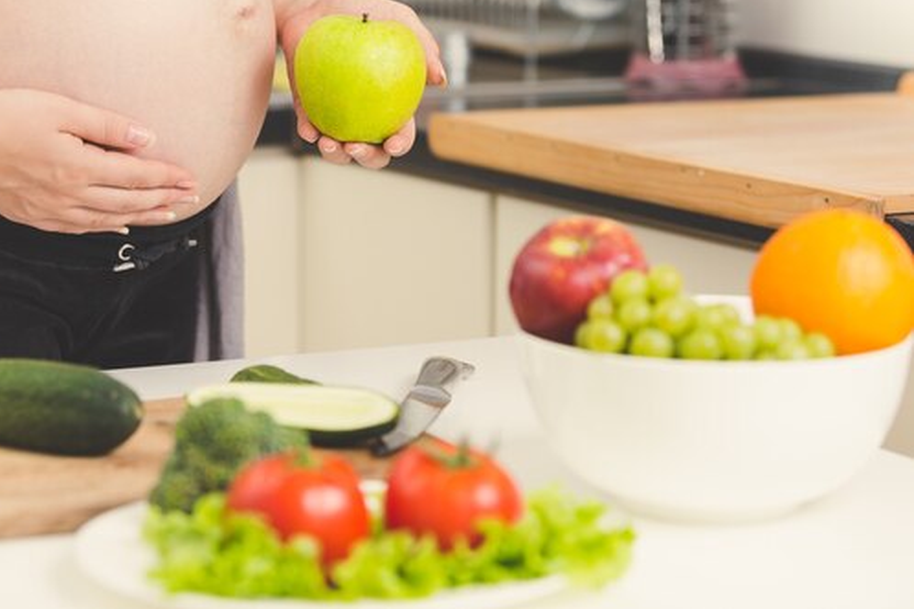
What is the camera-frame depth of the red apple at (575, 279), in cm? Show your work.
Edges: (622, 224), (520, 328)
Physical size across the view ≈ 7.3 cm
Size in the image = √((622 − 520)² + (328 − 224)²) = 146 px
Focal length ≈ 2930 px
Distance = focal length × physical size ÷ size in the image = 2930 × 7.3 ÷ 146 = 146.5 cm
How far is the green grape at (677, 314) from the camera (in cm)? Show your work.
Edges: (652, 316), (697, 316)
Physical size across the view ≈ 2.2 cm
Size in the image = 697 − 652 = 45 px
Distance = focal length × physical size ÷ size in the image = 2930 × 2.2 ÷ 45 = 143.2 cm
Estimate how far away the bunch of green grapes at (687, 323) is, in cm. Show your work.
Edges: (574, 332), (834, 349)
Physical size across the view ≈ 12.8 cm
Size in the image = √((834 − 574)² + (349 − 332)²) = 261 px
Distance = focal length × physical size ÷ size in the image = 2930 × 12.8 ÷ 261 = 143.7 cm
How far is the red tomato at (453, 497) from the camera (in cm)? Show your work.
Edges: (385, 497), (522, 498)
Physical size across the view ≈ 6.3 cm
Size in the image = √((522 − 385)² + (498 − 497)²) = 137 px
Distance = focal length × physical size ÷ size in the image = 2930 × 6.3 ÷ 137 = 134.7 cm
